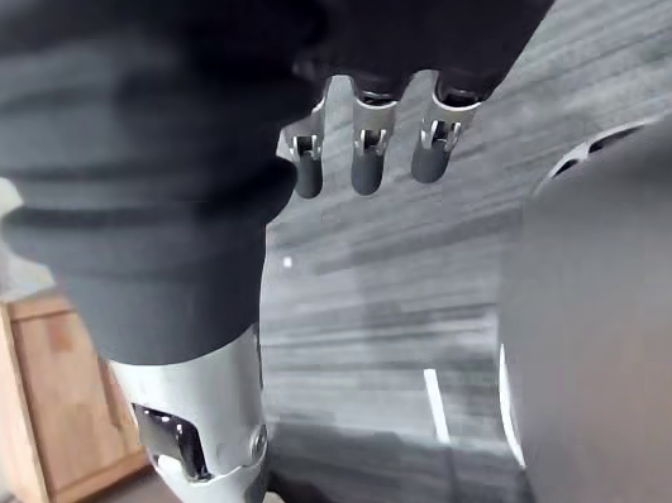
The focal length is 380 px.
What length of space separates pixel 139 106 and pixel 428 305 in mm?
621

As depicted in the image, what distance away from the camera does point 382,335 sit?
2.241ft

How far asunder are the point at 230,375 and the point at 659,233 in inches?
6.83

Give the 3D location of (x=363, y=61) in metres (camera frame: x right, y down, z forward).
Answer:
(0.005, -0.032, 0.067)

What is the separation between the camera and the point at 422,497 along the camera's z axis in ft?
2.169

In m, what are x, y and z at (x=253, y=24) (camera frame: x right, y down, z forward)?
(-0.010, -0.027, 0.047)

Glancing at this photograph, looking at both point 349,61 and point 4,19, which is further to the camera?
point 349,61

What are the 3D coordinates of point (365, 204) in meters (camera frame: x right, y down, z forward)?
(0.050, -0.083, 0.682)

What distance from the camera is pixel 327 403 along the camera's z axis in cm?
76.8

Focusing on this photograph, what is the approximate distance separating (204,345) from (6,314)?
0.944 m

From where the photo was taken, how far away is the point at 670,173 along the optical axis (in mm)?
166

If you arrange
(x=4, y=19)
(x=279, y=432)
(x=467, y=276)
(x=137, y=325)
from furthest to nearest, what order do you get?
(x=279, y=432) > (x=467, y=276) > (x=137, y=325) > (x=4, y=19)

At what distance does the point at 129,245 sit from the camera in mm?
51

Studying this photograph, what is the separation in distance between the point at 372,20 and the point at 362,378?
71.5 cm

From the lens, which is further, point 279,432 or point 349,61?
point 279,432

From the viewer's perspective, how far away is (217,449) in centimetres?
7.1

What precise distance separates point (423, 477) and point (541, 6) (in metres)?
0.744

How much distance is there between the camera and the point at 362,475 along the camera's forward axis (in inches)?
28.83

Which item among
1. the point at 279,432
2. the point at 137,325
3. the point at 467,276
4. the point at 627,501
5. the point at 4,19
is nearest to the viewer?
the point at 4,19

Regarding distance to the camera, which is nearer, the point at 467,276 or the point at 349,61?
the point at 349,61

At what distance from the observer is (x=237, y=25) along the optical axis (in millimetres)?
45

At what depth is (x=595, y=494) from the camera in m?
0.163

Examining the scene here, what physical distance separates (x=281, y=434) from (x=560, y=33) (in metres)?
0.871
